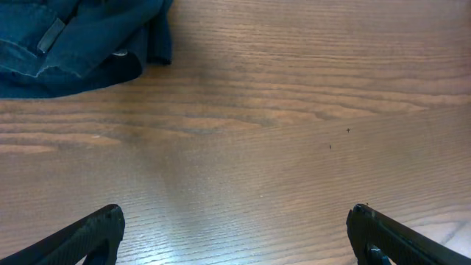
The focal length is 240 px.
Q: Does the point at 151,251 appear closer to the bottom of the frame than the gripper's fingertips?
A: Yes.
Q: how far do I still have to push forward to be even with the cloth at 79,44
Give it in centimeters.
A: ~12.1 cm.
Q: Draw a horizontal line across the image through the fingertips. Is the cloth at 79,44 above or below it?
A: Above.
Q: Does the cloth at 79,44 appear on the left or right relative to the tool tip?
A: Left.
